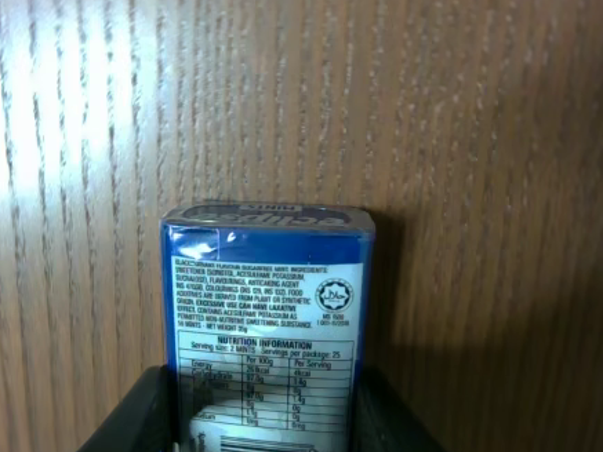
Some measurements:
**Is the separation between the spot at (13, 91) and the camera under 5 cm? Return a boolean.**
False

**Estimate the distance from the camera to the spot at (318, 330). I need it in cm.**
About 8.2 cm

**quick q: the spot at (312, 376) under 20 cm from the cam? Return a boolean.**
True

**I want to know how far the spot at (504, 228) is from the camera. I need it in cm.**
About 10.0 cm

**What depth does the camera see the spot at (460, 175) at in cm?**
About 9.7 cm

